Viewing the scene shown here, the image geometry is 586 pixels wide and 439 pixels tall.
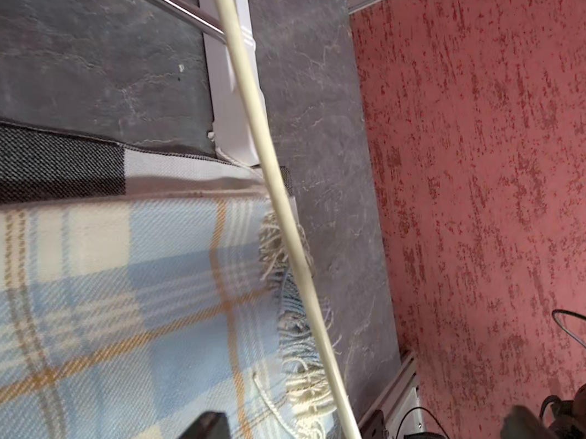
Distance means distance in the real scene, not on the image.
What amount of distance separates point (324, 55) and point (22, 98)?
47.0cm

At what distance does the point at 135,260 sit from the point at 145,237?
1.5 centimetres

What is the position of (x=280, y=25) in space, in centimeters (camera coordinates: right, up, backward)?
(-1.2, 25.3, -52.6)

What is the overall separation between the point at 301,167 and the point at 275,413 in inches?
11.29

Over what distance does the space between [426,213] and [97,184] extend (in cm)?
61.5

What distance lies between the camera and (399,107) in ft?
2.51

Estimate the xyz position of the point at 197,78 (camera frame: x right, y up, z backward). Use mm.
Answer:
(-88, 129, -384)

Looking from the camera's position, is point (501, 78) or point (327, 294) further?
point (501, 78)

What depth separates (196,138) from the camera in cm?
37.4

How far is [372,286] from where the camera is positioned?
25.73 inches

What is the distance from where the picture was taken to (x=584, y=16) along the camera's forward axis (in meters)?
0.56

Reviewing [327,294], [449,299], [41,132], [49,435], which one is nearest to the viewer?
[49,435]

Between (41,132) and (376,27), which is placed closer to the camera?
(41,132)

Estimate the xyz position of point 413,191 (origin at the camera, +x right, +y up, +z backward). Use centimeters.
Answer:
(25.7, 5.5, -75.4)

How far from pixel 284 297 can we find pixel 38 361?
0.702 ft

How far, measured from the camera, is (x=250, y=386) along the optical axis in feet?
1.12

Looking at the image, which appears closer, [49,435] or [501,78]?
[49,435]

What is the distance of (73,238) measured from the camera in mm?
237

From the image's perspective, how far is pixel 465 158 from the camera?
0.69 metres

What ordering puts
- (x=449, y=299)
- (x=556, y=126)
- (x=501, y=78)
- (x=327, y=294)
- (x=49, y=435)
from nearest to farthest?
(x=49, y=435) → (x=327, y=294) → (x=556, y=126) → (x=501, y=78) → (x=449, y=299)

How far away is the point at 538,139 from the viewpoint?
614 millimetres

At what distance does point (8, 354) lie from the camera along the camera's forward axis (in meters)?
0.21

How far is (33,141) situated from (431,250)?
2.174 feet
